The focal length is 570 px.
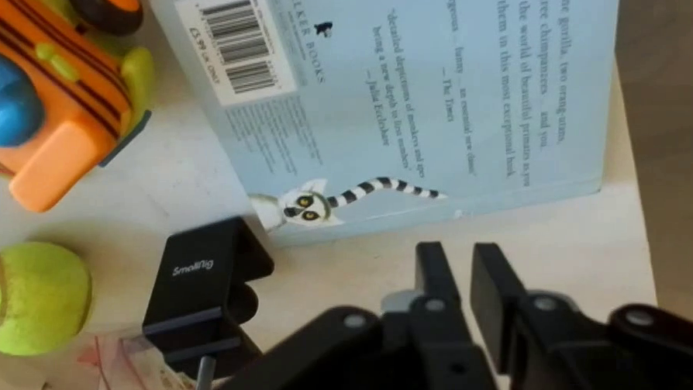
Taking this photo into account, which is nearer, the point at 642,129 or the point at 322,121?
the point at 322,121

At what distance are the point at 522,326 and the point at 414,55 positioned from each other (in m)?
0.164

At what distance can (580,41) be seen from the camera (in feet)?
0.832

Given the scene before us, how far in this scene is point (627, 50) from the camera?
2.957 ft

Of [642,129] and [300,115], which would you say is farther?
[642,129]

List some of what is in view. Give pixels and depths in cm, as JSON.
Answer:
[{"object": "orange toy", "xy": [8, 73], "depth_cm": 20.0}, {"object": "tennis ball", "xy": [28, 298], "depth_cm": 31.2}, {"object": "black clamp", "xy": [200, 273], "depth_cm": 31.0}]

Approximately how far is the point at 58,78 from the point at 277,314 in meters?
0.241

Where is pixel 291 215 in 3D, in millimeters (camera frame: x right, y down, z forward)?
(-32, 12, 331)

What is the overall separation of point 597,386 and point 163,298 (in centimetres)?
25.7

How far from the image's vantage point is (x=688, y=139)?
2.419 feet

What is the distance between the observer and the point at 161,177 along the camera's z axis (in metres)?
0.313

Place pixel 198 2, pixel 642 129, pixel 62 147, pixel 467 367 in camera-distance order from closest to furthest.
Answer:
pixel 467 367 < pixel 62 147 < pixel 198 2 < pixel 642 129

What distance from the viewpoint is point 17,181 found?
22.1 cm

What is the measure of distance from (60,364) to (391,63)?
361 millimetres

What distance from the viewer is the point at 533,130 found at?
28.9 cm

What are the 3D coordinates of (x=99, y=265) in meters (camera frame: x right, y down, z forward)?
(-0.157, 0.045, 0.365)

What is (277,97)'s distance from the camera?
275 mm

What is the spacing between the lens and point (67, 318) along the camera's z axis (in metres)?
0.322
